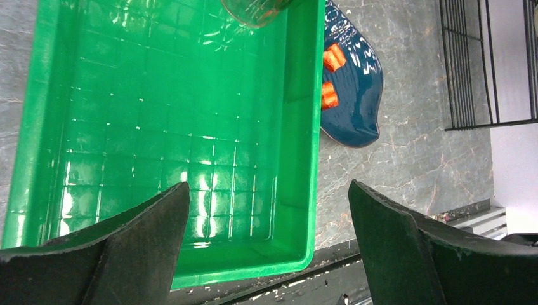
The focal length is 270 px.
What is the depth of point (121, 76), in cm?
25.2
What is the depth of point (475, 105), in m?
0.632
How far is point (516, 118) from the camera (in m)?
0.668
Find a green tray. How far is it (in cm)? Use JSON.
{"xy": [174, 93], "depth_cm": 27.8}
